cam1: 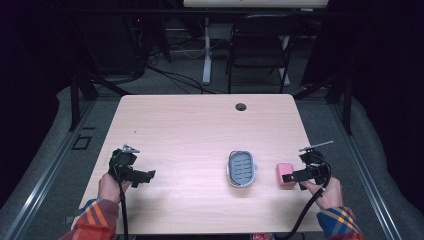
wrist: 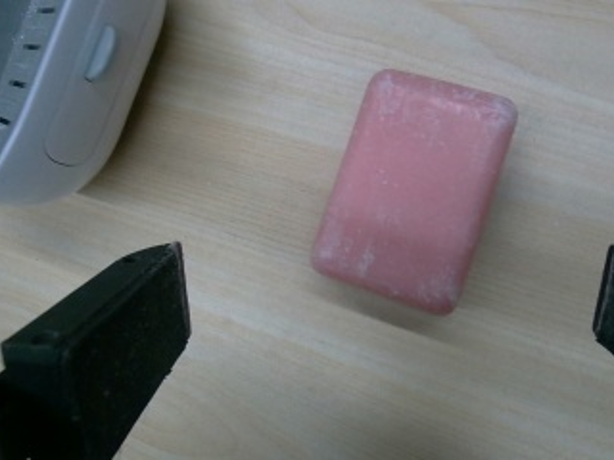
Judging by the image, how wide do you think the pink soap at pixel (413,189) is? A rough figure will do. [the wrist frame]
5 cm
